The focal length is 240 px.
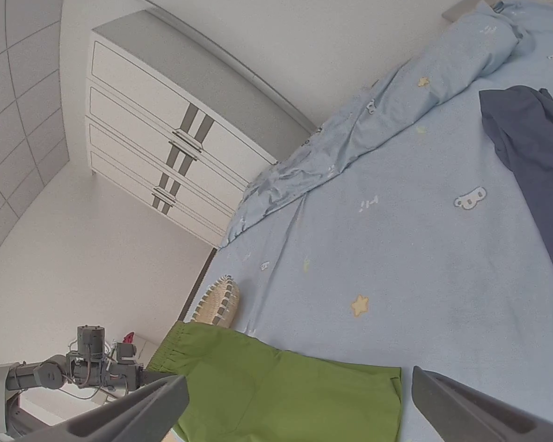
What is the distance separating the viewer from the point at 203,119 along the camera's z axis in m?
1.469

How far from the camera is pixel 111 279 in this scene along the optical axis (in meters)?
3.124

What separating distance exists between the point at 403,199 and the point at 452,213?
0.121 metres

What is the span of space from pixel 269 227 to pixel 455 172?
70.8 cm

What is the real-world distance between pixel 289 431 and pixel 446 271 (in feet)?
1.059

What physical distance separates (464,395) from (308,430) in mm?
314

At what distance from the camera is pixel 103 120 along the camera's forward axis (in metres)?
1.706

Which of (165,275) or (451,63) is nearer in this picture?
(451,63)

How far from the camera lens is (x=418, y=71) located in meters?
0.546

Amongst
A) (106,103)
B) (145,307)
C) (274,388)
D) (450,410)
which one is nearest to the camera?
(450,410)

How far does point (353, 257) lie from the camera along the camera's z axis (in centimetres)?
44.4

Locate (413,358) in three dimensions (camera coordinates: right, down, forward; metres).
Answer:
(0.163, 0.159, 0.231)

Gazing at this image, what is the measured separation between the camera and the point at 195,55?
149.4cm

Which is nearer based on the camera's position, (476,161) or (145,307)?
(476,161)

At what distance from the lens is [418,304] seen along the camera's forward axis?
0.899 ft

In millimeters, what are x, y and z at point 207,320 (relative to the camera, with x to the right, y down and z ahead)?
(-266, 366, 848)

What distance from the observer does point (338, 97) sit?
5.229 ft

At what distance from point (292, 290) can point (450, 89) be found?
62.0 cm

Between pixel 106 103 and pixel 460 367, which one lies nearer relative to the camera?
pixel 460 367

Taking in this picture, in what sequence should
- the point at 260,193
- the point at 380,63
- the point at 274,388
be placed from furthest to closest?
1. the point at 380,63
2. the point at 260,193
3. the point at 274,388

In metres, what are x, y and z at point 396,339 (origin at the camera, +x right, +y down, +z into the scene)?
(0.155, 0.151, 0.267)

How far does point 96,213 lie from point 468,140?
4.308 metres

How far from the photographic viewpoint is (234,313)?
0.683m
